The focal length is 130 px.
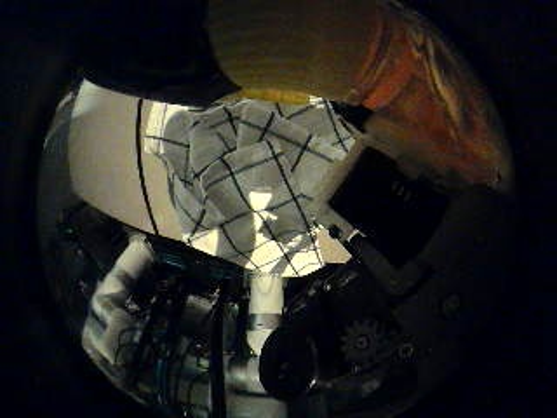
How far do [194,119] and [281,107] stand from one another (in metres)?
0.111

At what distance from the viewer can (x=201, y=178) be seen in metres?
0.134

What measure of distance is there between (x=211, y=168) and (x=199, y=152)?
41mm

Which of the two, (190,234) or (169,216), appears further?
(169,216)

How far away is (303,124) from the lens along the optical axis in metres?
0.147

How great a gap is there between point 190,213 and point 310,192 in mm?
147

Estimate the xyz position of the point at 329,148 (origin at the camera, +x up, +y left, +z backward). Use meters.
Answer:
(0.075, -0.070, -0.158)

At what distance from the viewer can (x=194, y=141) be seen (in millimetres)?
146

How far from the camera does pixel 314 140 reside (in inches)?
6.13

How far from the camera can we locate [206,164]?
0.515 ft

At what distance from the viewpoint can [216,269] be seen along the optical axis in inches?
15.22

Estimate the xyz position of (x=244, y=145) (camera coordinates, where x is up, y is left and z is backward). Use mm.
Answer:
(70, 37, -142)

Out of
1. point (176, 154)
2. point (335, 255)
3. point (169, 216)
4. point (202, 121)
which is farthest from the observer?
point (335, 255)

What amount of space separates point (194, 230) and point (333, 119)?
0.223m

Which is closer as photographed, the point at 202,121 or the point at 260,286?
the point at 202,121

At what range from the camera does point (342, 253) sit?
0.276 meters

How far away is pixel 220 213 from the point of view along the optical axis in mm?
137

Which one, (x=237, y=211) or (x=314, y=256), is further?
(x=314, y=256)

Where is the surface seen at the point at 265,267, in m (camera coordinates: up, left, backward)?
(-0.114, 0.020, -0.230)

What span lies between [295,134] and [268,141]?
36 millimetres

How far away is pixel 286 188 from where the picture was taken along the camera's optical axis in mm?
162

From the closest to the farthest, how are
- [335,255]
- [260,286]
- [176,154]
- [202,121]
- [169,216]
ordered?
[202,121], [176,154], [169,216], [335,255], [260,286]

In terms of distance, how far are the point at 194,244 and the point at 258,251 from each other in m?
0.098
